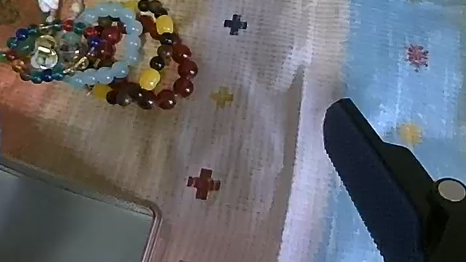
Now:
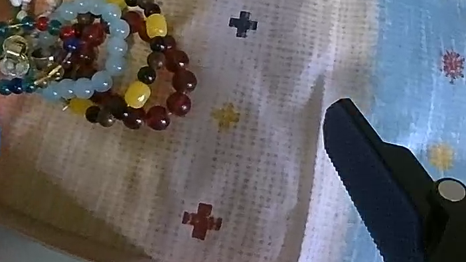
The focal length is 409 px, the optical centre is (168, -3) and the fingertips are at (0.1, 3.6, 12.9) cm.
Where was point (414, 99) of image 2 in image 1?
[382, 85]
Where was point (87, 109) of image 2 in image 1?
[107, 94]
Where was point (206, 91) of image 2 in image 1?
[206, 78]
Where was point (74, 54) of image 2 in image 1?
[96, 49]
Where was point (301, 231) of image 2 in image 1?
[288, 191]
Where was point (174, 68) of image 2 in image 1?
[179, 59]
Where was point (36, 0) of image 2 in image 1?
[62, 7]
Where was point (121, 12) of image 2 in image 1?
[135, 15]
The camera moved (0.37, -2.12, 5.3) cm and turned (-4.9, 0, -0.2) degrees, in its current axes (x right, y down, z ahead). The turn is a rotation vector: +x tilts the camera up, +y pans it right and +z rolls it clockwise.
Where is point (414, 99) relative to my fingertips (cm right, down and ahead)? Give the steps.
Match in image 1: (382, 85)
Lens distortion: too large to triangulate
Estimated depth ≈ 20.7 cm
Right of the camera ≈ 14.7 cm
Down from the camera ≈ 6.1 cm
Offset = (right, down, depth) - fingertips = (14.7, 6.1, 20.7) - (0.1, 3.6, 12.9) = (14.6, 2.5, 7.8) cm
Is that point where the fingertips would close? no
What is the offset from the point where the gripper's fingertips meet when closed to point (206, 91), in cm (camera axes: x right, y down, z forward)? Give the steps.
Match in image 1: (206, 78)
Lens distortion: small
With the camera's turn undone = (206, 78) rotated by (4.9, 0, 0.2) degrees = (205, 42)
Shift in y = 42 - 91 = -49 px
Pixels from centre = 42 - (-3) = 45 px
Depth = (focal length × move down - pixels from centre × move ahead) / shift = (409 × (-2.12) - 45 × 5.3) / (-49) = (-867.08 - 238.5) / (-49) = -1105.58 / (-49) = 22.6 cm
Right of the camera ≈ 2.1 cm
Down from the camera ≈ 5.3 cm
Offset = (right, down, depth) - fingertips = (2.1, 5.3, 22.6) - (0.1, 3.6, 12.9) = (2.0, 1.7, 9.7) cm
Is that point where the fingertips would close? no
